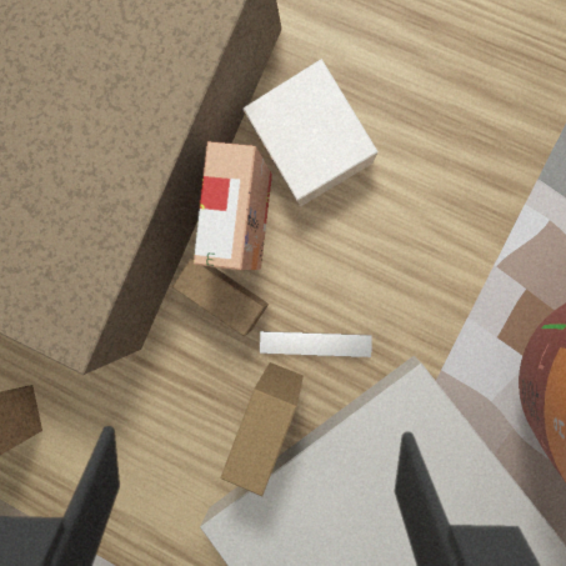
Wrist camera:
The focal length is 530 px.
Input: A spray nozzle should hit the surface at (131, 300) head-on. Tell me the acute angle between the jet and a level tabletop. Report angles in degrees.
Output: 0
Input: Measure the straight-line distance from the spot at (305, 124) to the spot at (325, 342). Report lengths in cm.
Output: 12.9
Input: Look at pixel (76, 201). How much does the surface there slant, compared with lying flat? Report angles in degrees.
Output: 0
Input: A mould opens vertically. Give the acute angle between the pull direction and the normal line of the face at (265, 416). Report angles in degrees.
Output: 0
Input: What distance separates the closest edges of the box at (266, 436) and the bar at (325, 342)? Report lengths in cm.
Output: 0.6
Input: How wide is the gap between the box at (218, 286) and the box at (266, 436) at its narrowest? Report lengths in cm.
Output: 2.2
